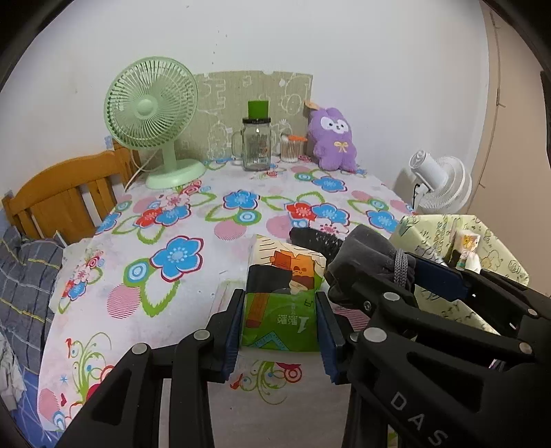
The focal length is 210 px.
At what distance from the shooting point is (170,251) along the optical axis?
0.960 ft

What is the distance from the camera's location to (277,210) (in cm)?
38.5

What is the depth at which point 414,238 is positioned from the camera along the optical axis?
7.26 inches

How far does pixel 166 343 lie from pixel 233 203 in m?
0.285

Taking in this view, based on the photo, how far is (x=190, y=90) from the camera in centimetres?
32.5

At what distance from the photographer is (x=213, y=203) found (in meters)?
0.400

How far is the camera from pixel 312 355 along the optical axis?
0.310 ft

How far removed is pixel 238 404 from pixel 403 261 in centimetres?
17.6

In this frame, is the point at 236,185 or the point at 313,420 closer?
the point at 313,420

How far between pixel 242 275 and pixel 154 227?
0.203 meters

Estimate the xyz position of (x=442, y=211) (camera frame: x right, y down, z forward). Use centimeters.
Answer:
(61.8, -11.1, 61.4)

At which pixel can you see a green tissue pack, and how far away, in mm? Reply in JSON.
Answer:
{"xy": [280, 310], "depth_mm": 101}

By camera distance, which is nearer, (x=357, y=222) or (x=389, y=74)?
(x=357, y=222)

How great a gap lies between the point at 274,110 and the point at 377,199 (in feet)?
1.326

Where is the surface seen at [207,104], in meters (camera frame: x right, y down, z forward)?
(-0.207, -0.404, 0.507)

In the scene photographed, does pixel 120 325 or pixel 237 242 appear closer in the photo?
pixel 120 325

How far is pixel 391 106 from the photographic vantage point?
1.942ft

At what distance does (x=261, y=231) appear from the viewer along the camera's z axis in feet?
1.108
